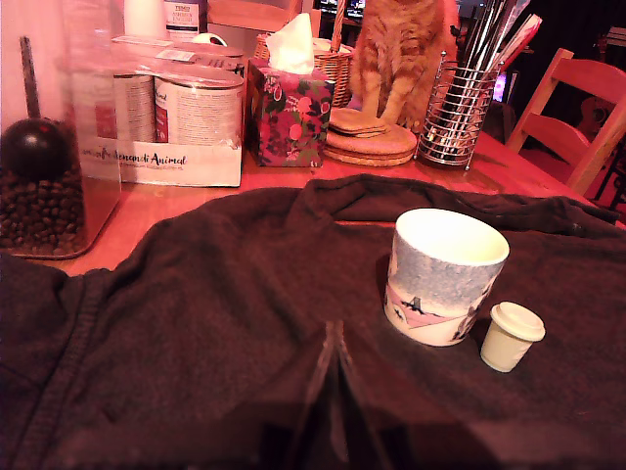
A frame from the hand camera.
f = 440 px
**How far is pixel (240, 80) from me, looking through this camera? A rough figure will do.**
0.46 m

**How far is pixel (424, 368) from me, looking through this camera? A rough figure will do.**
0.29 m

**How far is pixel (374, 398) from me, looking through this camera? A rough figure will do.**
0.08 m

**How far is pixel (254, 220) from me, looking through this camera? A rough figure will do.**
0.39 m

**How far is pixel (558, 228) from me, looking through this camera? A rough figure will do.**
0.47 m

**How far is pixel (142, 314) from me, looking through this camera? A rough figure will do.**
0.29 m

